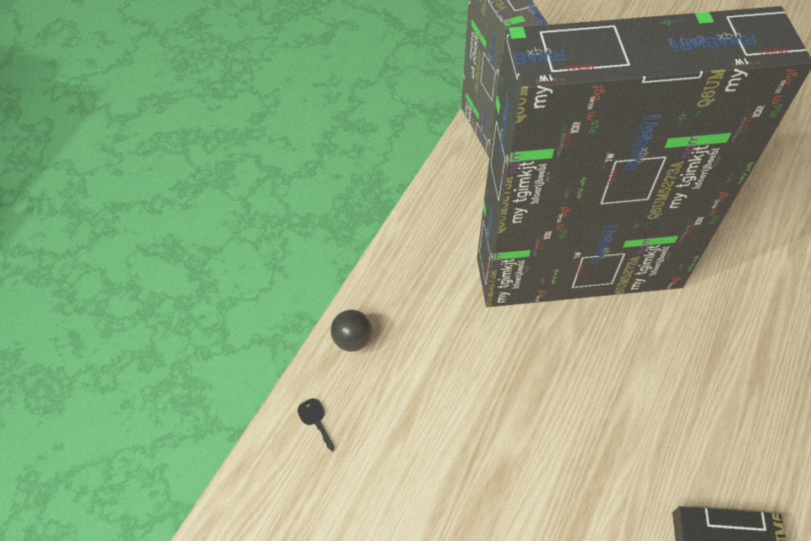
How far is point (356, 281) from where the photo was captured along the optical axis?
757 mm

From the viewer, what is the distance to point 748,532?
60.2 centimetres

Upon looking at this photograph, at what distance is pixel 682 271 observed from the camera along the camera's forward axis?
72.0 centimetres

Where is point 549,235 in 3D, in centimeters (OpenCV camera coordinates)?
(12.3, -3.0, 64.2)

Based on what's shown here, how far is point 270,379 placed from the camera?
1438mm

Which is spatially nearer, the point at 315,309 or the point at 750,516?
the point at 750,516

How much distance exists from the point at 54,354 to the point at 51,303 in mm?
120

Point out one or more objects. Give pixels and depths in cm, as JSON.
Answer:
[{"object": "key", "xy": [314, 418], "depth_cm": 67.7}, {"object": "ball", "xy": [351, 330], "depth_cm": 68.5}]

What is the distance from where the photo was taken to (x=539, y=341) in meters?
0.719

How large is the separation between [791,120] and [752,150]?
35.4 centimetres

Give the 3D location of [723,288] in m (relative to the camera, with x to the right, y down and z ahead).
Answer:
(0.316, 0.018, 0.748)

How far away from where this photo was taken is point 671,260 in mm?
700

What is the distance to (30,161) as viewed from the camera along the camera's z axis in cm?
173.6

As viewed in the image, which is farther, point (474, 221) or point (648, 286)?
point (474, 221)

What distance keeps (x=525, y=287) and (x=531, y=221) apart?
0.109 meters

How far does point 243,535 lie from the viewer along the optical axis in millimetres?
626

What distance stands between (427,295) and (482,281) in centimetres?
5.6

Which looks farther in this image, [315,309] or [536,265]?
[315,309]
